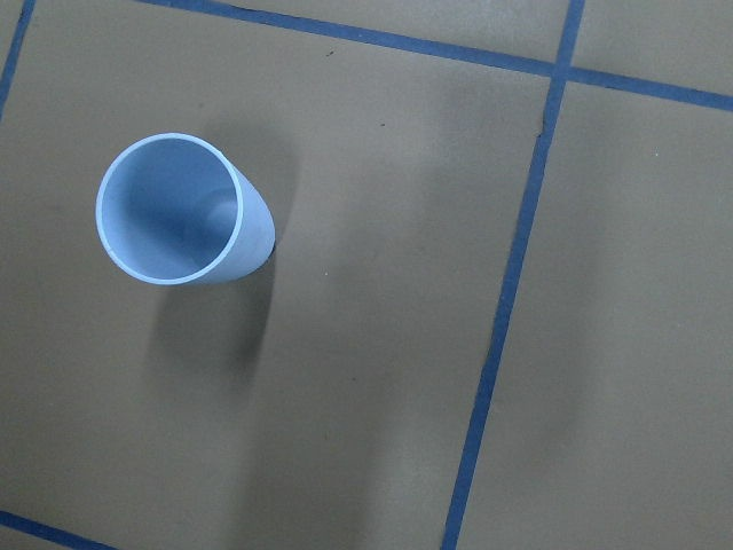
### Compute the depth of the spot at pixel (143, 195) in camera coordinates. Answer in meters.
0.308 m

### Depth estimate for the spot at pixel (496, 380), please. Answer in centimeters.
35.0 cm

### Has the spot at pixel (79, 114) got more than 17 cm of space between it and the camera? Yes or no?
Yes

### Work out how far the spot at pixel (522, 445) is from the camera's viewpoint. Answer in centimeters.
34.6 cm

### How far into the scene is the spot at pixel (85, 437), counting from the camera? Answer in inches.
14.8 in

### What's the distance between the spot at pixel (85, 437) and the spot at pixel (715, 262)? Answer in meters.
0.444 m

